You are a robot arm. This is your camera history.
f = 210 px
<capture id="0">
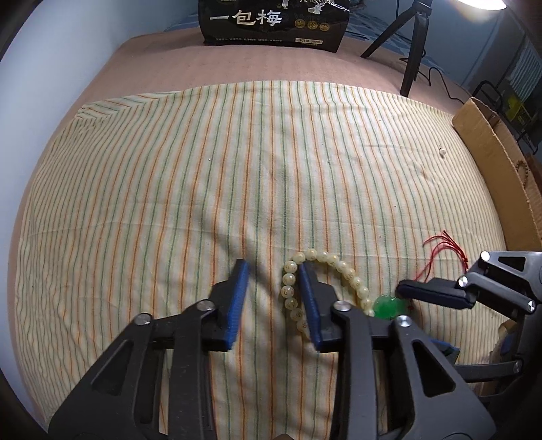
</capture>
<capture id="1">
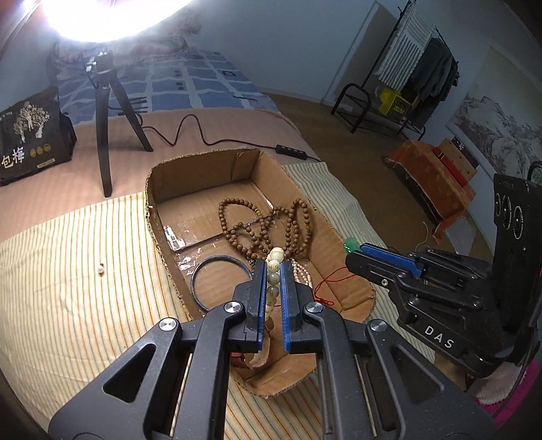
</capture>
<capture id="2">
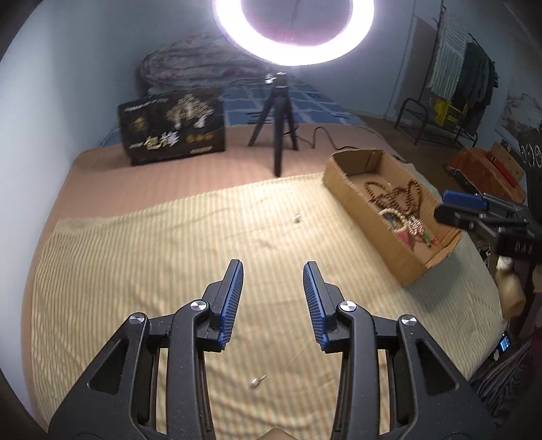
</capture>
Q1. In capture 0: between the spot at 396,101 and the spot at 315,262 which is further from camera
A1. the spot at 396,101

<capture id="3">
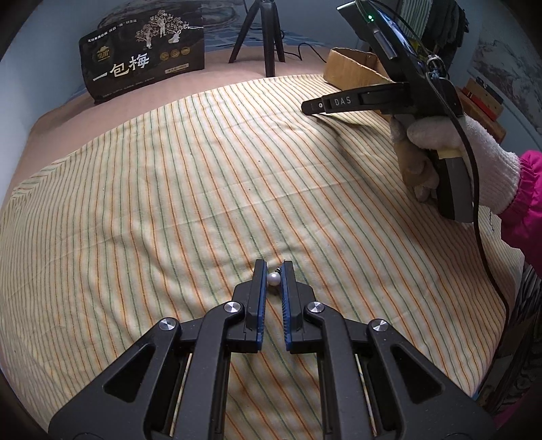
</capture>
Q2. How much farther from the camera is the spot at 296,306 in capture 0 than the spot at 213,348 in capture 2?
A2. 4.9 centimeters

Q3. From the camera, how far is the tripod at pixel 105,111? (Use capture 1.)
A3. 18.7 centimeters

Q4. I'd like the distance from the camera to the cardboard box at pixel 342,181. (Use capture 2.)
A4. 32.6 centimeters

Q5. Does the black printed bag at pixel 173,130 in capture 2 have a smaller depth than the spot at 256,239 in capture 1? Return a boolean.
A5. false

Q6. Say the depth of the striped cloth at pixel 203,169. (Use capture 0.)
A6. 14.6 centimeters

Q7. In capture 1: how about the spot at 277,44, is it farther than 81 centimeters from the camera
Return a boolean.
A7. true

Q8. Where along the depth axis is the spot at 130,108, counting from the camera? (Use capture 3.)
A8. 23.0 centimeters

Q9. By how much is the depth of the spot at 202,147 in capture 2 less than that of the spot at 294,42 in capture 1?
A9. 83.9 centimeters

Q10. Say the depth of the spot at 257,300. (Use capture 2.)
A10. 23.9 centimeters

